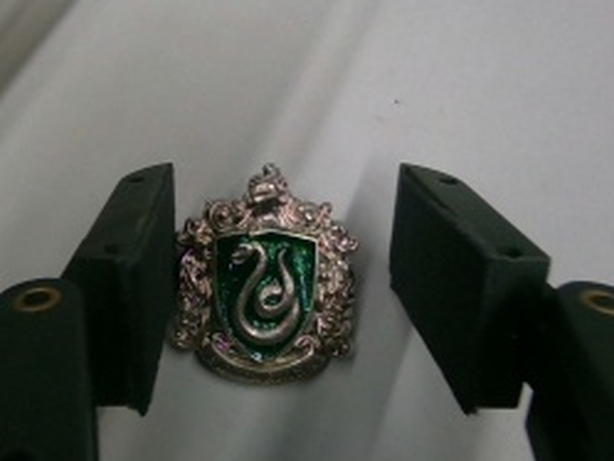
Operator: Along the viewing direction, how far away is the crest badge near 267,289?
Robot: 9.9 centimeters
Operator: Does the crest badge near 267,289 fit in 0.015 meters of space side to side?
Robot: No
